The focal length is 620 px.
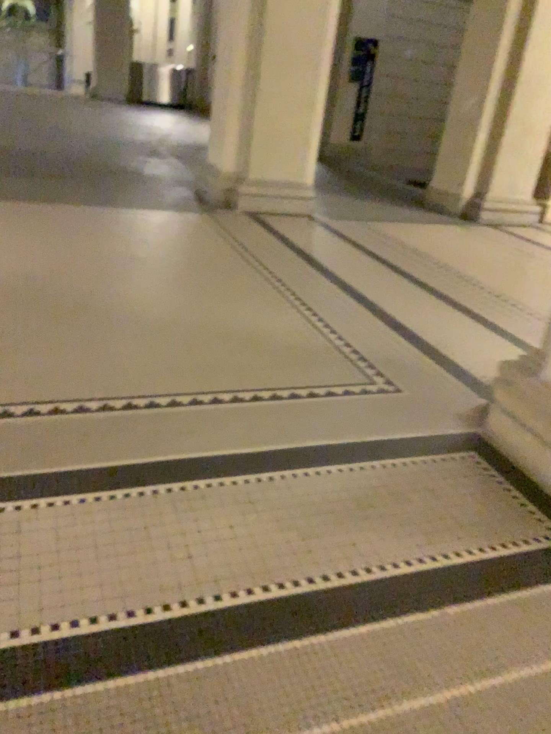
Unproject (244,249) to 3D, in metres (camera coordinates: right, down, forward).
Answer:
(-0.21, -0.77, 4.32)

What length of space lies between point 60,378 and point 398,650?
152 cm

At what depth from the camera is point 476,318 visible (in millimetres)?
3582

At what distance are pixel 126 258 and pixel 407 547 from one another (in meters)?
2.70

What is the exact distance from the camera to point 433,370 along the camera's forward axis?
2807mm

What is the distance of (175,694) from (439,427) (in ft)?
4.67

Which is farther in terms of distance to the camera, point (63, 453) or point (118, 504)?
point (63, 453)

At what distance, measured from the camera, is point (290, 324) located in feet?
10.2

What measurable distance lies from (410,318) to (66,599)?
253cm

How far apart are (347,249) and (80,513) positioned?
11.4ft

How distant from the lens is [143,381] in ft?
7.71

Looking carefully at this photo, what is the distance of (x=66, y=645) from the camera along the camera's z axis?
4.16 feet

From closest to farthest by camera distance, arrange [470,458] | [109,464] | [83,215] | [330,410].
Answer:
[109,464] < [470,458] < [330,410] < [83,215]

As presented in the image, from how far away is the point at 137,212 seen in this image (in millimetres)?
4887

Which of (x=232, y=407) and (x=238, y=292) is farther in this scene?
(x=238, y=292)

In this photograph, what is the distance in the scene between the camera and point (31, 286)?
10.2 ft

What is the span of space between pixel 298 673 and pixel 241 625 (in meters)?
0.17

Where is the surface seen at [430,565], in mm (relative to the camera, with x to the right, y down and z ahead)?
(411, 543, 1623)

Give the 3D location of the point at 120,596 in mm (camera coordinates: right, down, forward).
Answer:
(-349, 539, 1396)

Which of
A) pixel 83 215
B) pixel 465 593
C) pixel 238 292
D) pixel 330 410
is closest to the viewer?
pixel 465 593

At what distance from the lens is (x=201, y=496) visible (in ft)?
5.82

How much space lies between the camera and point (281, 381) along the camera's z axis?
250 cm
